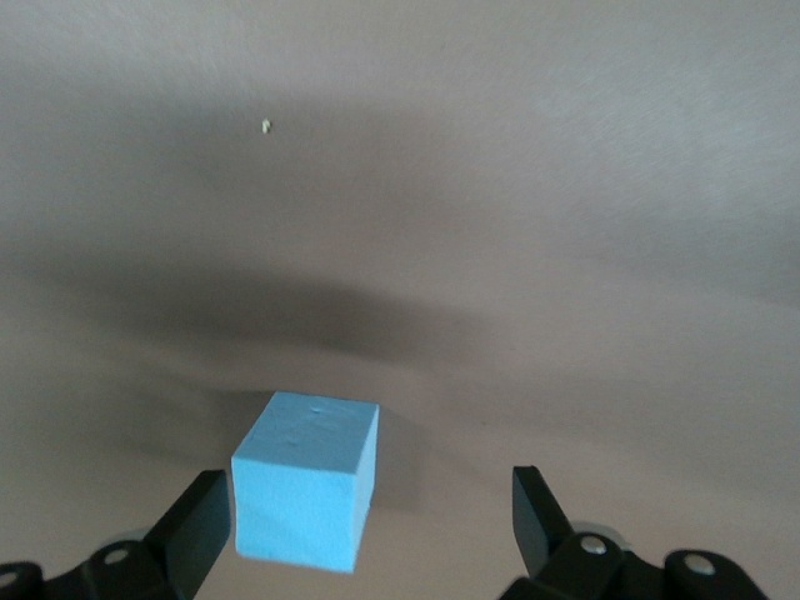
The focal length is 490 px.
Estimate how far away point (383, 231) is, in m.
0.236
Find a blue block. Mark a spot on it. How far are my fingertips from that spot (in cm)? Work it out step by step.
Where the fingertips would meet: pixel (371, 478), depth: about 16.4 cm
Blue block: pixel (304, 463), depth: about 21.1 cm
Ahead = object depth - fingertip depth = 21.1 - 16.4 = 4.7 cm
Right of the fingertips: about -3.2 cm
Down from the fingertips: about 1.1 cm
Straight-line distance = sqrt(ahead^2 + right^2 + down^2) = sqrt(4.7^2 + (-3.2)^2 + 1.1^2) = 5.8 cm
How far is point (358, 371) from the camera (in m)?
0.262
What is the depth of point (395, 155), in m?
0.223
